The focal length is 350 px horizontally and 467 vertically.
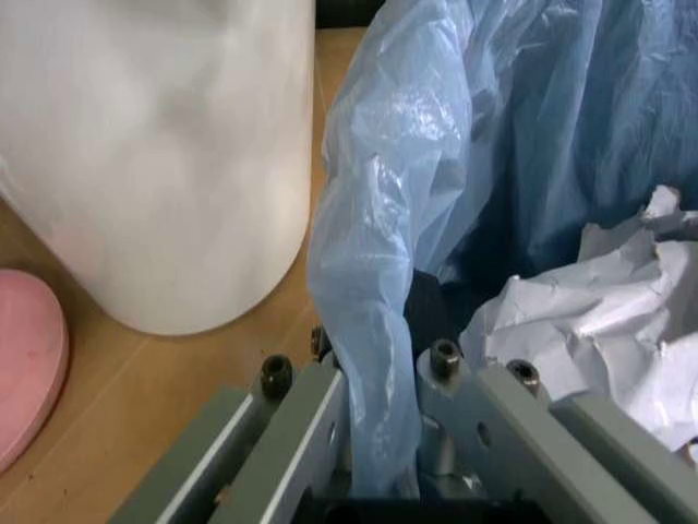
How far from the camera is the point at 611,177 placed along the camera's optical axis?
0.579ft

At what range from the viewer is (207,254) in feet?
1.19

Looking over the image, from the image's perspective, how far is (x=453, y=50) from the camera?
4.44 inches

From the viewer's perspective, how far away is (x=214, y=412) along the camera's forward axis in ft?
0.26

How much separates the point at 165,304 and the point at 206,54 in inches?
9.45

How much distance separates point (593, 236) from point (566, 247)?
0.052 ft

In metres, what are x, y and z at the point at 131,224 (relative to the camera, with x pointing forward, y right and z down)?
(0.303, -0.185, -0.025)

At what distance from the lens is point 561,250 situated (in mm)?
195

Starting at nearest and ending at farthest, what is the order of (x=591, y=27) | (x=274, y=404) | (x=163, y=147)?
(x=274, y=404)
(x=591, y=27)
(x=163, y=147)

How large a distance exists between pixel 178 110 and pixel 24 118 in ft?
0.31

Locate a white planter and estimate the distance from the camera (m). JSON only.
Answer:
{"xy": [164, 164], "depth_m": 0.272}

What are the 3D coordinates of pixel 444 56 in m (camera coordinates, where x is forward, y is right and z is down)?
(0.110, 0.031, -0.048)

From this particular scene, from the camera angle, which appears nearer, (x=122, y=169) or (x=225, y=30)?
(x=225, y=30)

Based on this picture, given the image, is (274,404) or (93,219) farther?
(93,219)

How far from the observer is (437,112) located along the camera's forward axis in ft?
0.35

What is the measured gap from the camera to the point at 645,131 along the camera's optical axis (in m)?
0.17

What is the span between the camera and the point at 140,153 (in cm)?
25.8
